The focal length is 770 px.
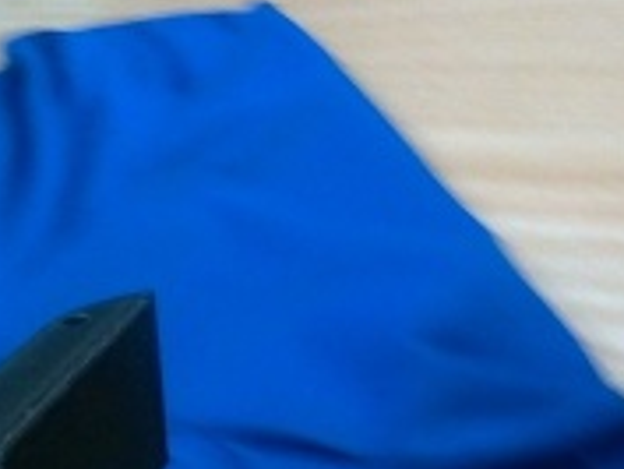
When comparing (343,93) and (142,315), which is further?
(343,93)

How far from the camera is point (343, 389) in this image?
6.40 inches

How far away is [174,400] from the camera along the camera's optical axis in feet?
0.596

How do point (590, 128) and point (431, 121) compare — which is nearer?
point (590, 128)

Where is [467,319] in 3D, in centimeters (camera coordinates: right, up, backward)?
(3.3, -1.8, -16.0)

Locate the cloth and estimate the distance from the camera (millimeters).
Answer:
[223,340], 188 millimeters

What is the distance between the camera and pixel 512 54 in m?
0.238

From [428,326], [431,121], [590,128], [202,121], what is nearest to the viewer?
[428,326]

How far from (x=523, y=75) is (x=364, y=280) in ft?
0.294

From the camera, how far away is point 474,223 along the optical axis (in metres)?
0.182

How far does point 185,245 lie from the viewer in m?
0.220

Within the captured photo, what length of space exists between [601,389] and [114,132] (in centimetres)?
20.3

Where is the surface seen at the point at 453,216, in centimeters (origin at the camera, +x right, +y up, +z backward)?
(3.5, 0.4, -18.6)

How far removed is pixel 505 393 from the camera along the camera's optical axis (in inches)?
5.65

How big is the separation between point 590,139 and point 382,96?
0.247 feet

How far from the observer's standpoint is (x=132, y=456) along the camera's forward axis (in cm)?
9.0

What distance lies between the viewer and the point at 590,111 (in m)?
0.204

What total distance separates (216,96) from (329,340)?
129 millimetres
